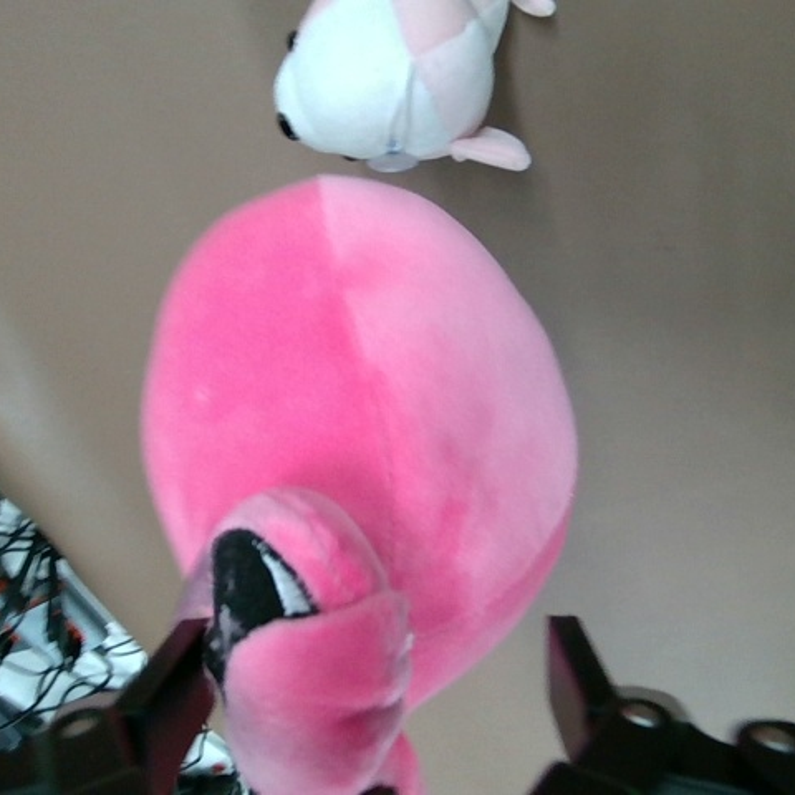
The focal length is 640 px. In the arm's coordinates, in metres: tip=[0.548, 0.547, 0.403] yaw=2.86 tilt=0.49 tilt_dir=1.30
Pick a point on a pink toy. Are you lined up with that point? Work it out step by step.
Pink toy: pixel (361, 448)
Spot straight below the gripper: (380, 633)
Gap right in the image ≈ -0.003 m
Gap up in the image ≈ 0.046 m
Image right, in the arm's axes = (cos(yaw), sin(yaw)) = (cos(2.86), sin(2.86)) = (-0.961, 0.278)
Image up, in the arm's axes = (-sin(yaw), cos(yaw)) = (-0.278, -0.961)
Move = gap right × image right + gap up × image up = -0.003 × (-0.961, 0.278) + 0.046 × (-0.278, -0.961) = (-0.010, -0.045) m
Target = tip + move = (0.548, 0.547) + (-0.010, -0.045) = (0.538, 0.502) m
Distance to move = √((-0.010)² + (-0.045)²) = 0.046 m
Lined up (within 0.02 m)? 0.046 ≥ 0.02, so no
